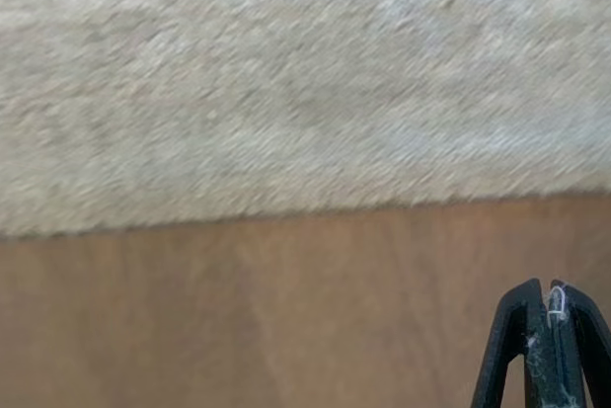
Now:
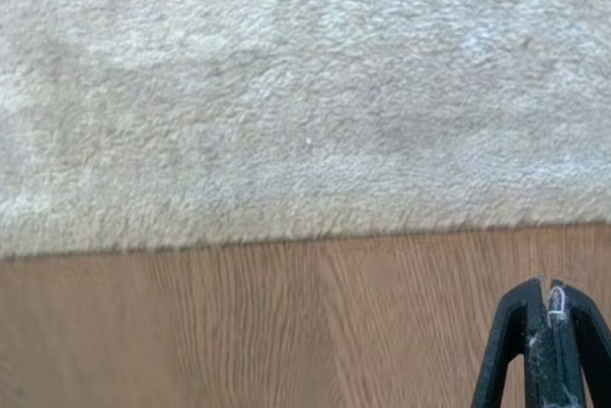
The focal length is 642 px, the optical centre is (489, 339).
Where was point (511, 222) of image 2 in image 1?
[441, 198]
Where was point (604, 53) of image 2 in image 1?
[534, 17]
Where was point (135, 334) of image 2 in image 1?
[39, 325]
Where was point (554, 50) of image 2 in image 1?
[479, 14]
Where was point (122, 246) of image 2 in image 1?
[9, 233]
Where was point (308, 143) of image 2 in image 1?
[212, 118]
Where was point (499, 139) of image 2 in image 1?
[425, 111]
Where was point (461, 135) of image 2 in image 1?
[383, 107]
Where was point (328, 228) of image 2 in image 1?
[243, 209]
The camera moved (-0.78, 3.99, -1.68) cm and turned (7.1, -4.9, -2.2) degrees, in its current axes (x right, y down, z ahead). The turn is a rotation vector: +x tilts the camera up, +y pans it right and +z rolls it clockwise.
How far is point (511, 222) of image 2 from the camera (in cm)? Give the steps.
In image 1: (441, 198)
Lens distortion: small
With the camera's turn undone = (441, 198) rotated by (-7.1, 4.9, 2.2) degrees = (500, 279)
Parallax in y = 279 - 222 = 57 px
Pixels from centre = 279 - 339 = -60 px
Depth = (focal length × move down - pixels from centre × move ahead) / parallax = (642 × 3.99 - (-60) × (-1.68)) / 57 = (2561.58 - 100.8) / 57 = 2460.78 / 57 = 43.2 cm
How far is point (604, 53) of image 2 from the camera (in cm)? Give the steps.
In image 1: (534, 17)
Lens distortion: small
With the camera's turn undone = (534, 17) rotated by (-7.1, 4.9, 2.2) degrees = (596, 111)
Parallax in y = 111 - 53 = 58 px
Pixels from centre = 111 - 339 = -228 px
Depth = (focal length × move down - pixels from centre × move ahead) / parallax = (642 × 3.99 - (-228) × (-1.68)) / 58 = (2561.58 - 383.04) / 58 = 2178.54 / 58 = 37.6 cm
